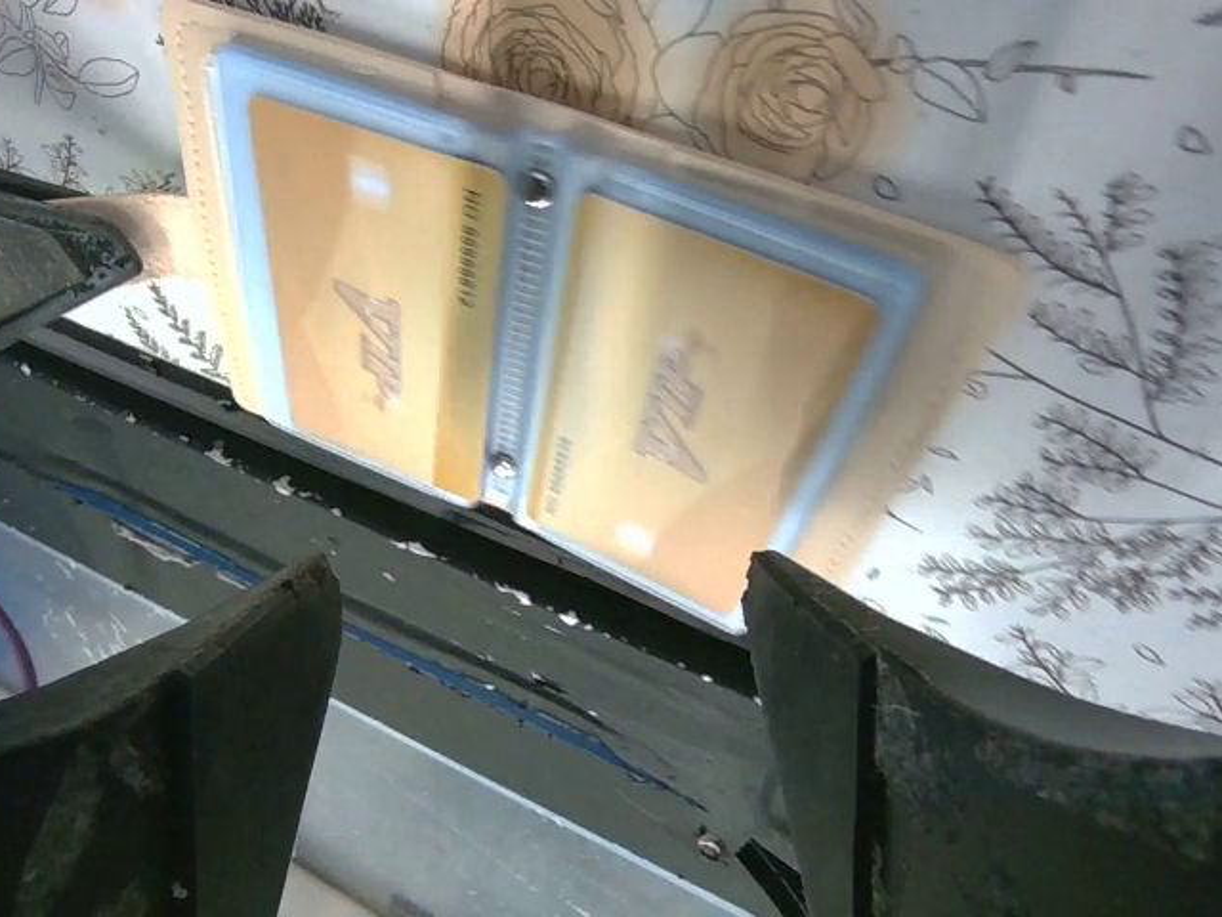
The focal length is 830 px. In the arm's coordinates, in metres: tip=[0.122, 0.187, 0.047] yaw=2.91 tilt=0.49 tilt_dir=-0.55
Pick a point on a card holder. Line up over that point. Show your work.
Card holder: pixel (581, 323)
Spot straight below the gripper: (623, 449)
Offset right in the picture ≈ -0.011 m
Offset up in the picture ≈ 0.027 m
Picture right, in the arm's axes = (cos(yaw), sin(yaw)) = (cos(2.91), sin(2.91)) = (-0.973, 0.230)
Picture up, in the arm's axes = (-sin(yaw), cos(yaw)) = (-0.230, -0.973)
Move = offset right × picture right + offset up × picture up = -0.011 × (-0.973, 0.230) + 0.027 × (-0.230, -0.973) = (0.004, -0.029) m
New position = tip + move = (0.122, 0.187) + (0.004, -0.029) = (0.126, 0.158) m
Distance to move = √(0.004² + (-0.029)²) = 0.029 m
Lined up already (within 0.02 m)? 0.029 ≥ 0.02, so no
